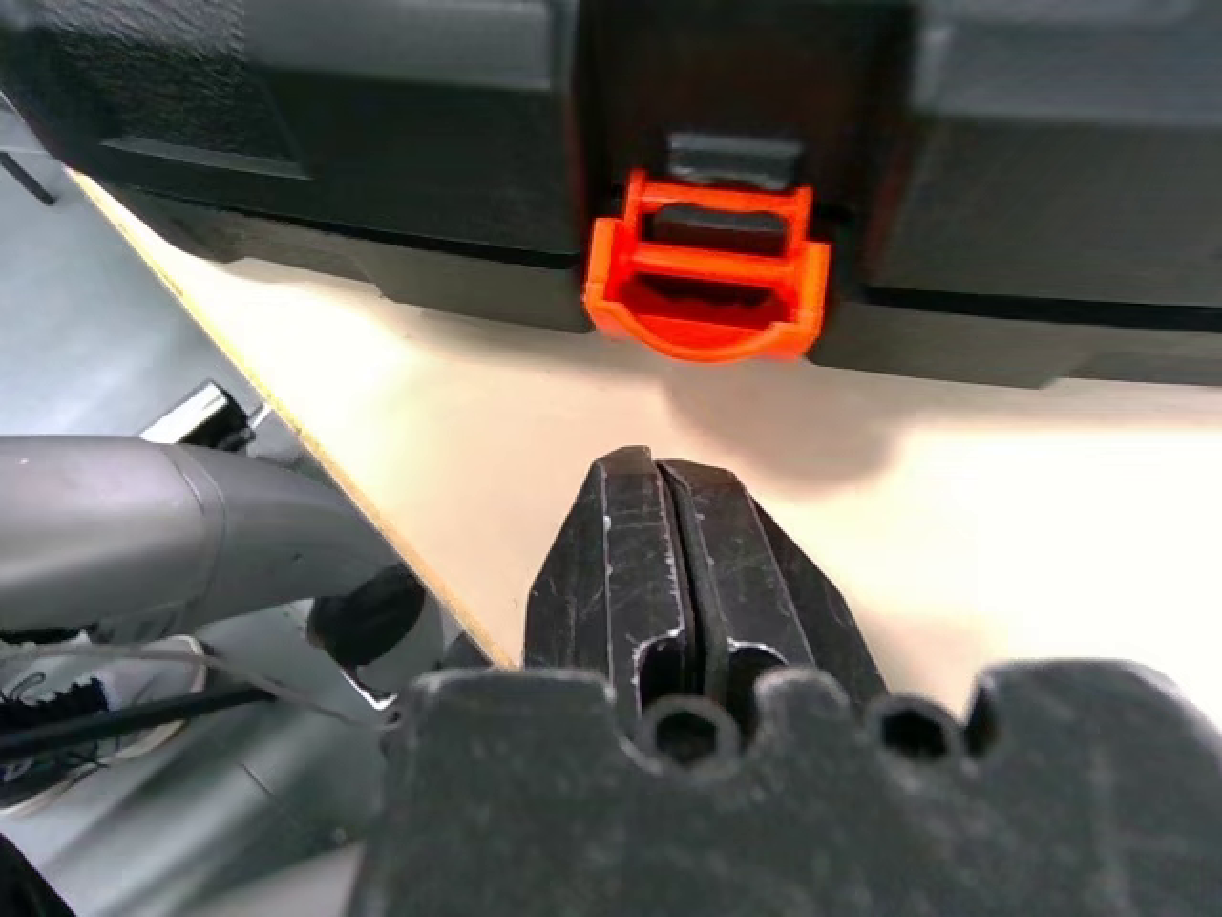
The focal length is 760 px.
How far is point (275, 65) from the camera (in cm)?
8.1
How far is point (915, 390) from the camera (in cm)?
12.1
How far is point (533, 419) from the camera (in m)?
0.129
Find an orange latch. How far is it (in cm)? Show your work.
Pixel: (701, 304)
Endpoints: (590, 258), (827, 282)
Size in the image = sqrt((827 - 590)^2 + (282 - 258)^2) = 238 px
Physical size ≈ 2.7 cm
Distance from the camera = focal length * physical size / size in the image = 760 * 2.7 / 238 = 8.6 cm
